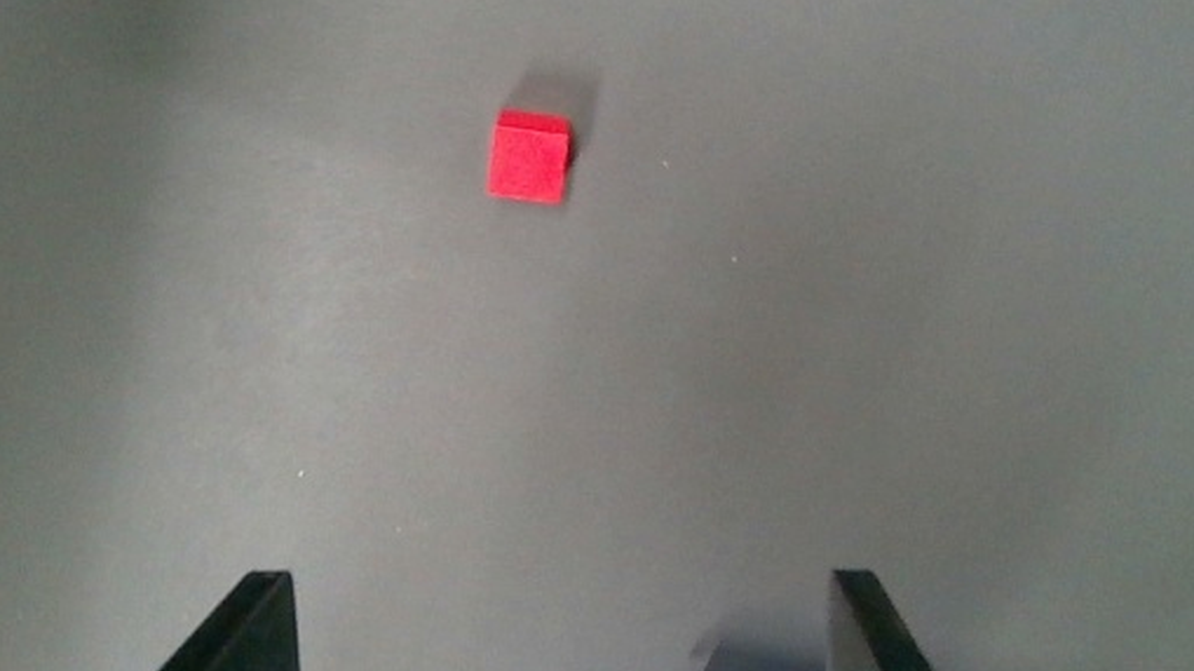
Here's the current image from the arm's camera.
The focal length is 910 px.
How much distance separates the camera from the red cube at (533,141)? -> about 44.9 cm
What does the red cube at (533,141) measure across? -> about 3.6 cm
